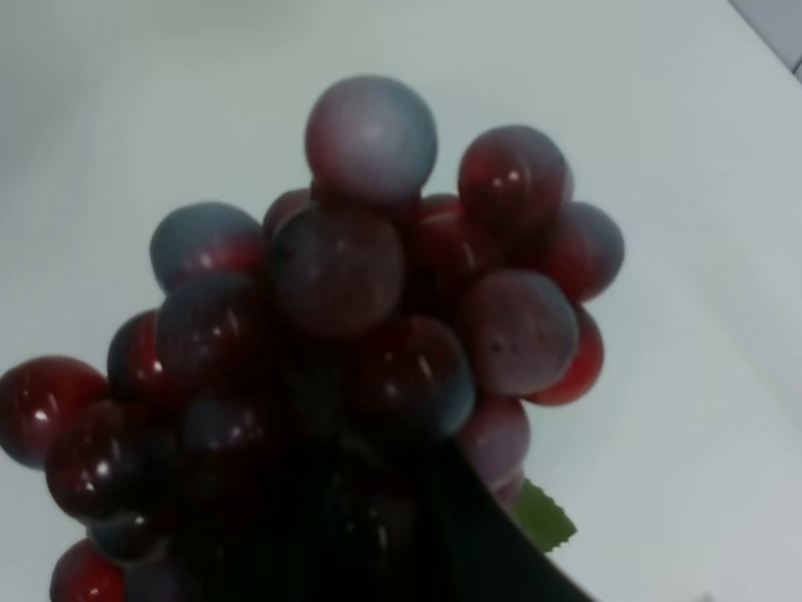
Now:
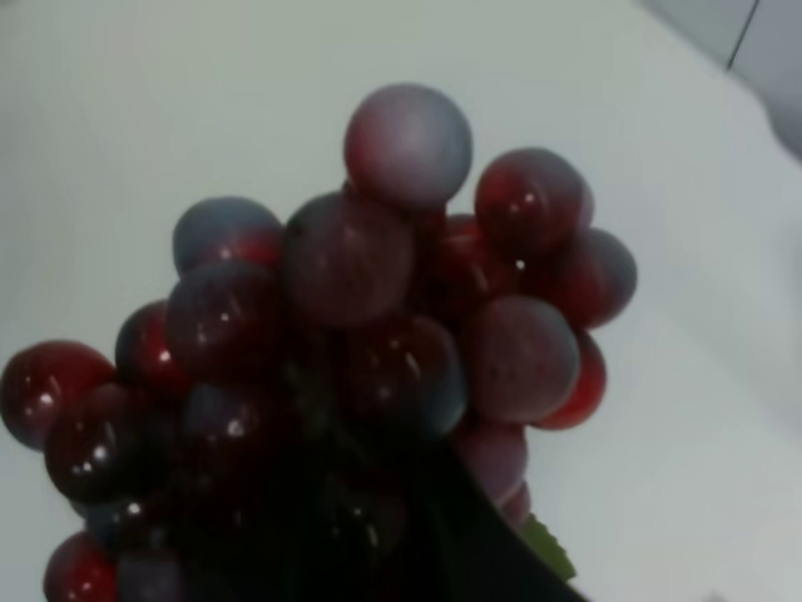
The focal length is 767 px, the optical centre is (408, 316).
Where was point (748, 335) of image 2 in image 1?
[751, 310]
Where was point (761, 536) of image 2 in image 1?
[735, 511]
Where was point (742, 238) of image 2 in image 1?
[759, 214]
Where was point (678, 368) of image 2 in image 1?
[676, 329]
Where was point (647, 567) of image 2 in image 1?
[615, 523]
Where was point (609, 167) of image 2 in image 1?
[636, 117]
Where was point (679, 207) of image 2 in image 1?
[701, 171]
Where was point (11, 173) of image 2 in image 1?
out of view
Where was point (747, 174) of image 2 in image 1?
[772, 153]
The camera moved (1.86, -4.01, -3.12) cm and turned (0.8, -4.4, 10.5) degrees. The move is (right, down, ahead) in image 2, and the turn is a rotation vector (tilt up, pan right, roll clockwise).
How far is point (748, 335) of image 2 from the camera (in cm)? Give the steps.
Same point in image 1: (751, 310)
Lens distortion: small
With the camera's turn undone = (751, 310) rotated by (-0.8, 4.4, -10.5) degrees = (818, 250)
Disparity in y = 250 - 335 = -85 px
Pixels from centre = 250 - 316 = -66 px
Depth = (focal length * move down - pixels from centre * move ahead) / disparity = (767 * (-4.01) - (-66) * (-3.12)) / (-85) = (-3075.67 - 205.92) / (-85) = -3281.59 / (-85) = 38.6 cm
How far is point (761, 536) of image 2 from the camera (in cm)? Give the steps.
Same point in image 1: (735, 511)
Lens distortion: small
With the camera's turn undone = (735, 511) rotated by (-0.8, 4.4, -10.5) degrees = (841, 459)
Disparity in x = 841 - 761 = 80 px
Pixels from centre = 841 - 408 = 433 px
Depth = (focal length * move right - pixels from centre * move ahead) / disparity = (767 * 1.86 - 433 * (-3.12)) / 80 = (1426.62 - (-1350.96)) / 80 = 2777.58 / 80 = 34.7 cm
